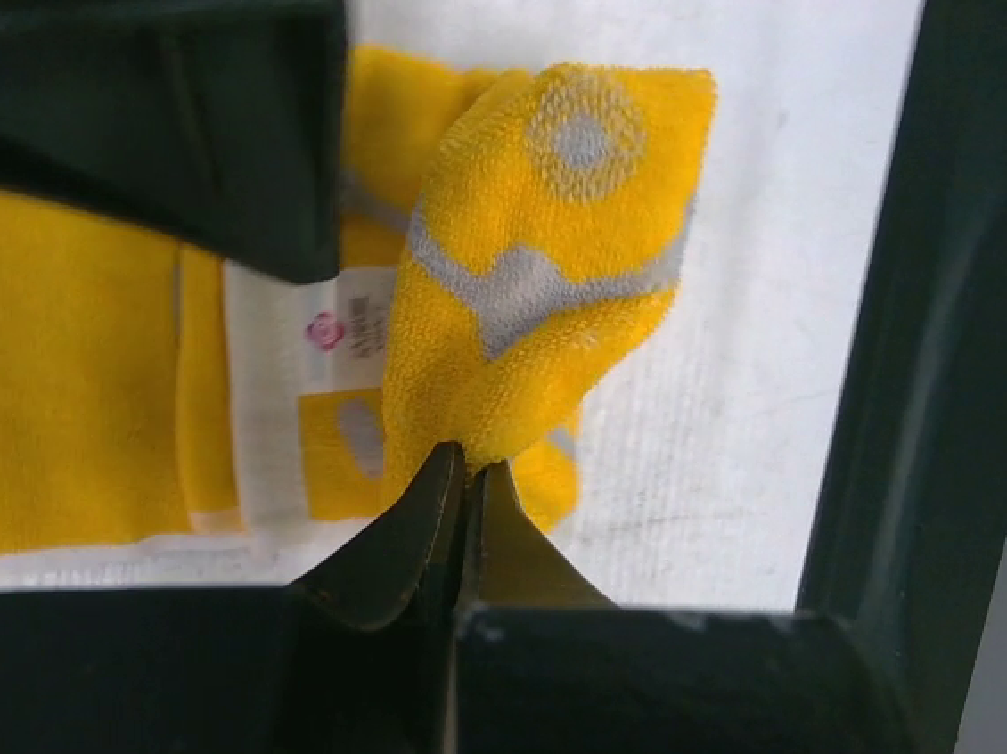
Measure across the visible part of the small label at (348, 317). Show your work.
Actual size ≈ 3.0 cm
Endpoints: (348, 270), (348, 389)
Size in the image = 389 - 270 = 119 px
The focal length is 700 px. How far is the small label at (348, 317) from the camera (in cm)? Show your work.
Distance from the camera = focal length × actual size / size in the image = 700 × 3.0 / 119 = 17.6 cm
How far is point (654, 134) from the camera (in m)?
0.13
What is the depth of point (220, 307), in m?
0.17
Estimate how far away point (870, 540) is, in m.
0.29
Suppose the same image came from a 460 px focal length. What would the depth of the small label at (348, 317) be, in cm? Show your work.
Distance from the camera = focal length × actual size / size in the image = 460 × 3.0 / 119 = 11.6 cm
